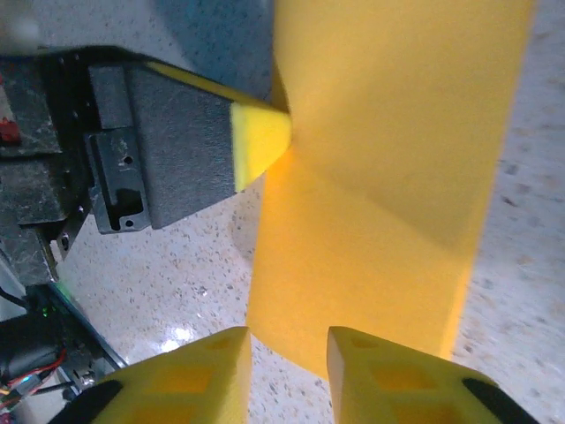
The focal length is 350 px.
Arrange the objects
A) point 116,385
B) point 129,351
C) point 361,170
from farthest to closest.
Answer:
point 129,351 > point 361,170 > point 116,385

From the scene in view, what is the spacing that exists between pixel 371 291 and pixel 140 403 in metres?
0.11

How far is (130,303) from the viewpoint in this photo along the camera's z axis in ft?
0.94

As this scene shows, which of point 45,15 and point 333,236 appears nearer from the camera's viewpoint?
point 333,236

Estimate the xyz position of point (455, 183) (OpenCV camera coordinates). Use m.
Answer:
(0.059, -0.011, 0.119)

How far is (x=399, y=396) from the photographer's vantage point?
5.9cm

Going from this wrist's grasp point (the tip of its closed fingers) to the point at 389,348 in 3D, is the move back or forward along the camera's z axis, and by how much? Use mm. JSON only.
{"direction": "back", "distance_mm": 18}

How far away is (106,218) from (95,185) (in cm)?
1.4

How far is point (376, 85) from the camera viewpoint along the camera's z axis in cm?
13.1

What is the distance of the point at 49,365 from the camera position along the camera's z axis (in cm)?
36.6

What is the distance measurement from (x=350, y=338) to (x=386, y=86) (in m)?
0.09

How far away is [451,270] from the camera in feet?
0.41

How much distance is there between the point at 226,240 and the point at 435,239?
4.49 inches

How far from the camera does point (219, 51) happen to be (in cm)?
17.9

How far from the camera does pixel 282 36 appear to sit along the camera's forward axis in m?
0.15

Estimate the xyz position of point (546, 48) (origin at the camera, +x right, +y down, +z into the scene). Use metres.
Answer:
(0.075, -0.048, 0.098)

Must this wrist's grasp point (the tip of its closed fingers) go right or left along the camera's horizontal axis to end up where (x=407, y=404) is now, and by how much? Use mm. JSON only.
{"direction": "right", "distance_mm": 19}

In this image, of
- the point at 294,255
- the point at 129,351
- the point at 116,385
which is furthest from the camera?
the point at 129,351

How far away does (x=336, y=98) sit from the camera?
14.2 cm

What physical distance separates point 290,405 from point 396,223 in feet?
0.39

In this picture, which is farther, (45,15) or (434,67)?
(45,15)

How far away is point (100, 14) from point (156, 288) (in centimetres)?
20.4

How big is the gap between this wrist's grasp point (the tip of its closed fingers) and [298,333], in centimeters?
8.5

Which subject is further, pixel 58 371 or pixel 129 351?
pixel 58 371

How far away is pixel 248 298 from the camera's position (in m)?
0.19

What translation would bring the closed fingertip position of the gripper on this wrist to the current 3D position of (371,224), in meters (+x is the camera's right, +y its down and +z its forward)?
(0.034, -0.031, 0.048)

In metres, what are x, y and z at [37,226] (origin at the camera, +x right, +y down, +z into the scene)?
(-0.072, 0.003, 0.100)
